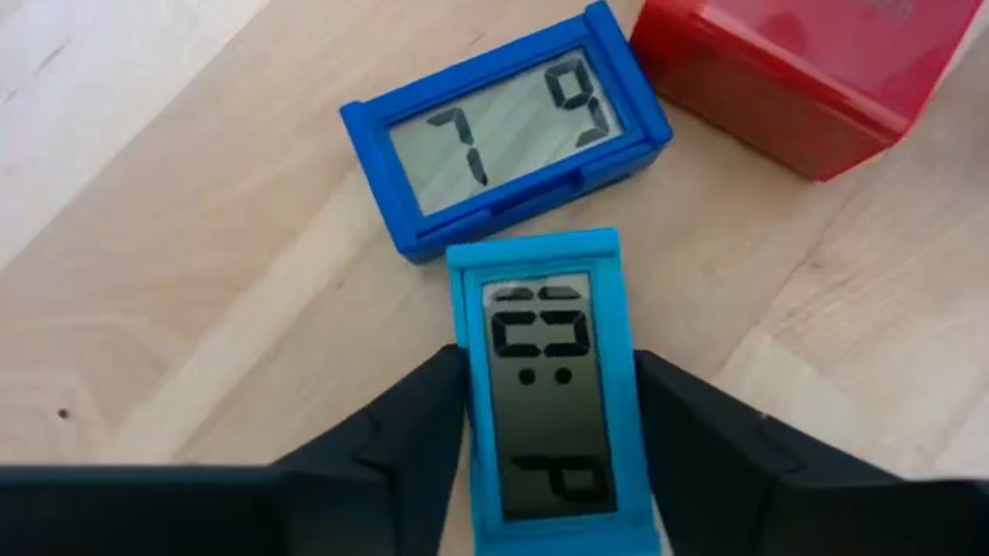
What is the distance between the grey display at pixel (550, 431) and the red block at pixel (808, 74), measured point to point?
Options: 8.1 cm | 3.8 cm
8.1 cm
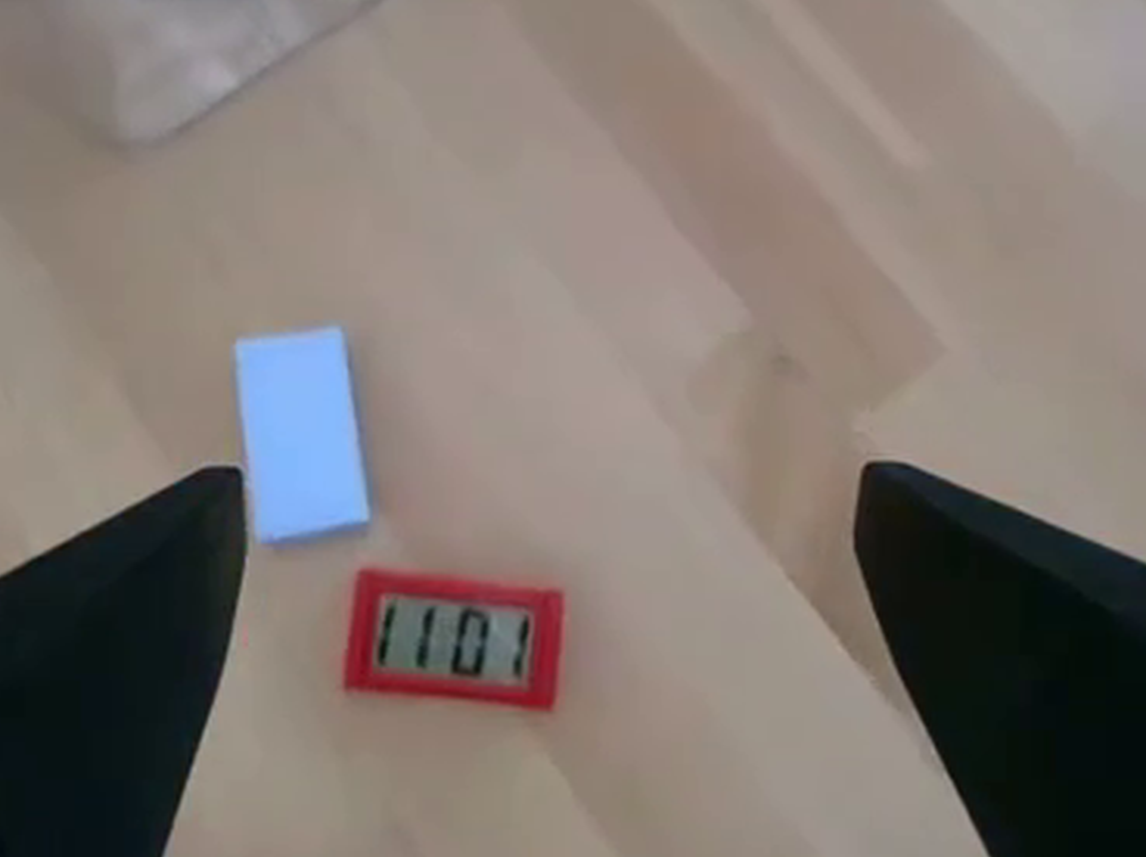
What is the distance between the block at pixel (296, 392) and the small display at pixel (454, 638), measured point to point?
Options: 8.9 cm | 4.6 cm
8.9 cm
